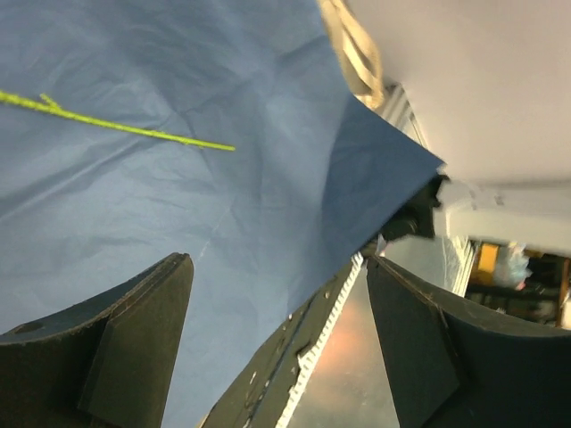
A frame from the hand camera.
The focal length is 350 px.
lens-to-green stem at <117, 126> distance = 0.30 m
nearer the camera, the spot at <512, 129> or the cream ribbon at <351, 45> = The cream ribbon at <351, 45>
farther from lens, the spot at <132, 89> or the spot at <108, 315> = The spot at <132, 89>
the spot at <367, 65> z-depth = 0.59 m
